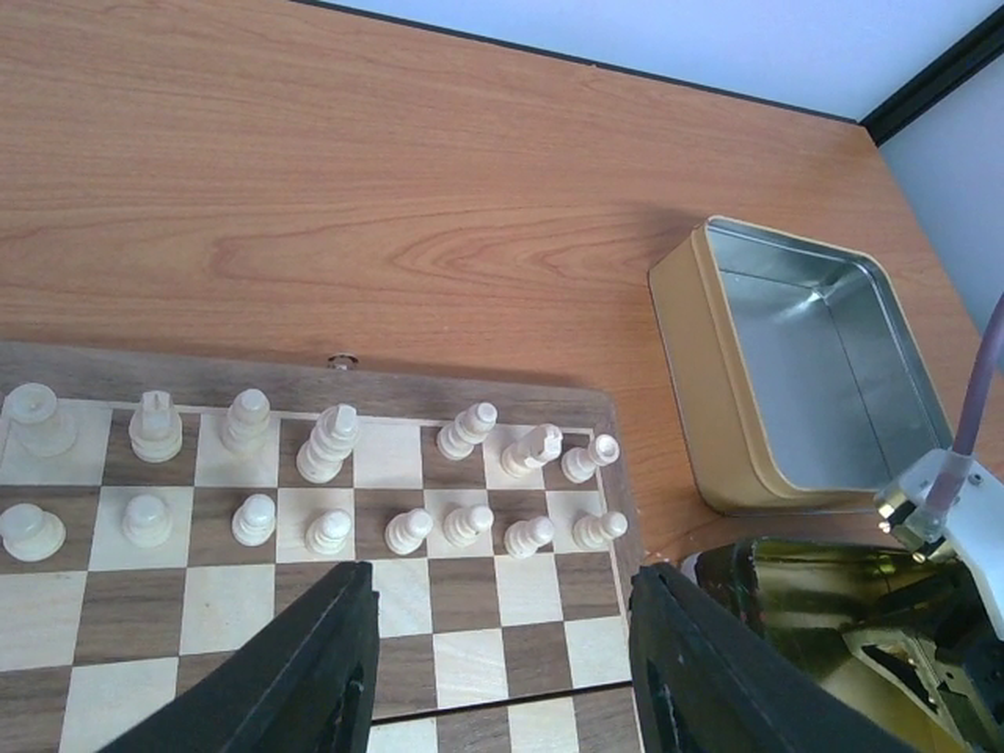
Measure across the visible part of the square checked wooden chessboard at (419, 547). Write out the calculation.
True span ≈ 24.0 cm
Edges: (63, 547), (639, 547)
Span in pixels = 639 - 63 = 576 px
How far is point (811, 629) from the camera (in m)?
0.346
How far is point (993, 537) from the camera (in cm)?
27.4
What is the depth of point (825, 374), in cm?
46.4
